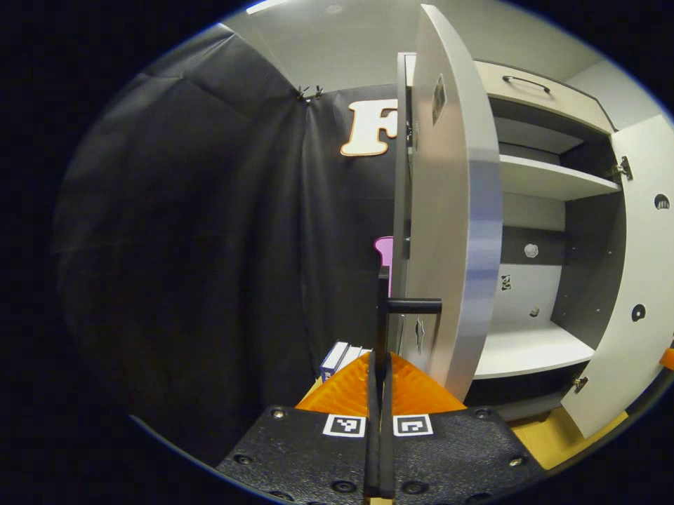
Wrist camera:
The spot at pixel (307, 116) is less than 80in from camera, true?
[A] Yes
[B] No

[A]

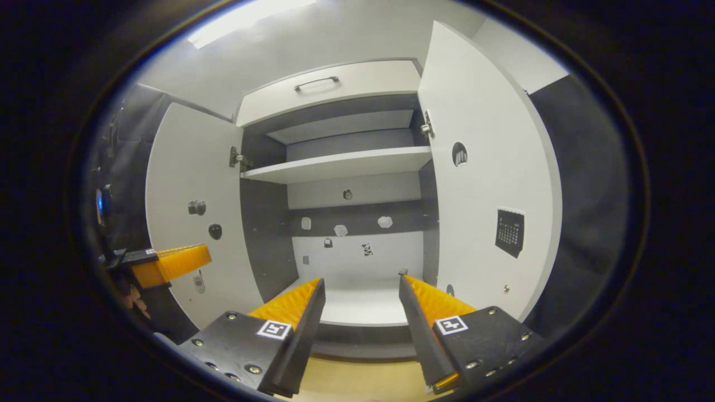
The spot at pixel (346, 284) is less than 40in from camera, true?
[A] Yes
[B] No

[A]

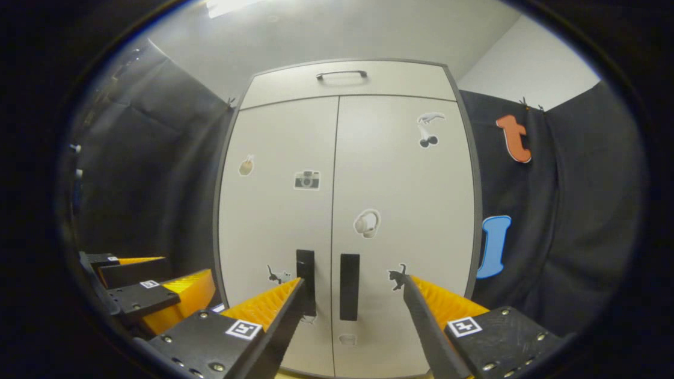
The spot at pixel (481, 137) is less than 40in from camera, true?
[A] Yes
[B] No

[A]

